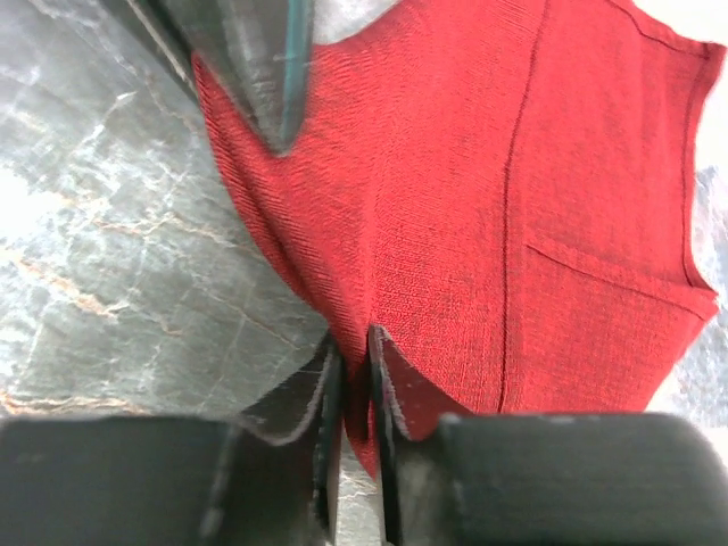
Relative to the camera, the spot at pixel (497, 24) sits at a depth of 8 inches.
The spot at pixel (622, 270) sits 9 inches from the camera.
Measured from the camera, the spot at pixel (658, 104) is 11 inches away.
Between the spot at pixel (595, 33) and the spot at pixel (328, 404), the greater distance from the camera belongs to the spot at pixel (595, 33).
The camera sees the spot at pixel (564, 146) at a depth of 9 inches.
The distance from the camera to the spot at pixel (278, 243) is 5 inches.
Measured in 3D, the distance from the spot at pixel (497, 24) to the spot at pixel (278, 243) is 6 inches.
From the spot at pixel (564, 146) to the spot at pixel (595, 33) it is 3 inches.
